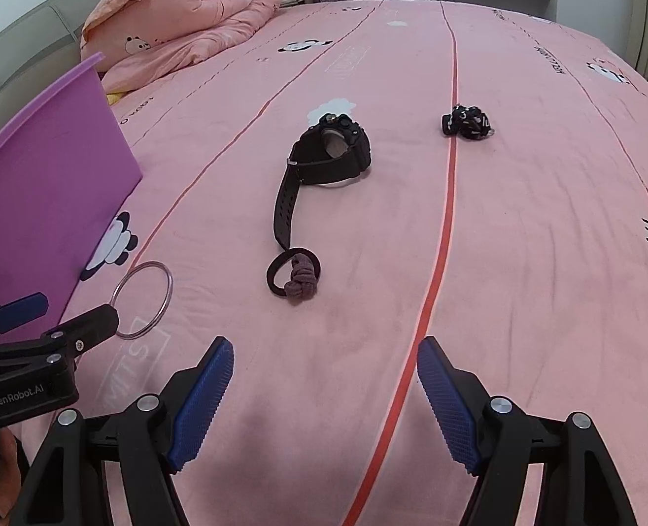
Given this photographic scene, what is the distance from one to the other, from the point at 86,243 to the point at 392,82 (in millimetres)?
441

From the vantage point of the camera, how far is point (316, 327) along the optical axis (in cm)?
17.9

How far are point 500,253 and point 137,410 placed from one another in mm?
213

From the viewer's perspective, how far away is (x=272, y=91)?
16.13 inches

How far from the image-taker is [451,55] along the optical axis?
417mm

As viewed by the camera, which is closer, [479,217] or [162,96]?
[479,217]

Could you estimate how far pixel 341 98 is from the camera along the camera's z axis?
1.155ft

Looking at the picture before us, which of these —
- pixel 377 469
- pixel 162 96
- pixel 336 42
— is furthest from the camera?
pixel 162 96

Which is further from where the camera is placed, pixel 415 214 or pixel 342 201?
pixel 342 201

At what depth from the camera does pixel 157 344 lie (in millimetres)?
191

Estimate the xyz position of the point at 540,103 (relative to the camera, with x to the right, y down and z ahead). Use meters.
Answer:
(0.294, -0.222, 0.291)

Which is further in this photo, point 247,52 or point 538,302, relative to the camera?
point 247,52

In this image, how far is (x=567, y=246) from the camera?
0.171 metres

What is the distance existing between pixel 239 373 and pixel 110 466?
0.430 ft

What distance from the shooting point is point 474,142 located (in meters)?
0.258

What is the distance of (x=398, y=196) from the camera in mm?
229

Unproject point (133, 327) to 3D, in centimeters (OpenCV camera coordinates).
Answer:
(-15.3, 5.0, 20.4)

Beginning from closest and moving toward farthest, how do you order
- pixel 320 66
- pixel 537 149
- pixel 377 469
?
pixel 377 469 → pixel 537 149 → pixel 320 66

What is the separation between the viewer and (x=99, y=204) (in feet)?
0.910

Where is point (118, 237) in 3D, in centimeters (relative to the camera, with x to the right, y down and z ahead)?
(-22.6, -2.9, 27.6)

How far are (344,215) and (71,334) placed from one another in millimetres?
197

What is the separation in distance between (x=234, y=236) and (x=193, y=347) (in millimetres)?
95

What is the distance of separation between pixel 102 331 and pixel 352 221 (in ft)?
0.597
